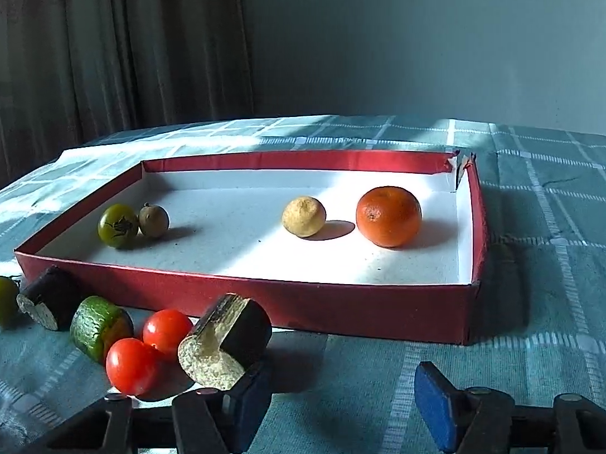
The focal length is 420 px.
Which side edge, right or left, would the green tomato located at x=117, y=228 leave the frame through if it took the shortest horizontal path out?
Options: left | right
left
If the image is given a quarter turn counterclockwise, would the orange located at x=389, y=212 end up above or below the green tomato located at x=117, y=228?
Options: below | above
above
